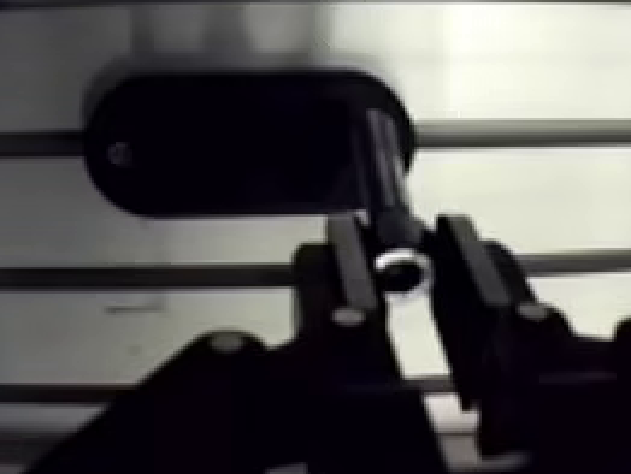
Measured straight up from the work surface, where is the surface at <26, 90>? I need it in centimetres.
0 centimetres.
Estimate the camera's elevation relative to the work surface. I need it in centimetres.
28 centimetres.
